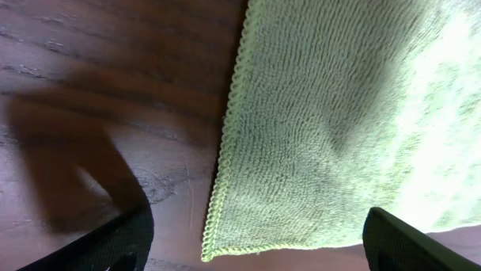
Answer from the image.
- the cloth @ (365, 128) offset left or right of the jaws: 2 inches right
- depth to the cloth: 5 inches
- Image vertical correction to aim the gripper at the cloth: up
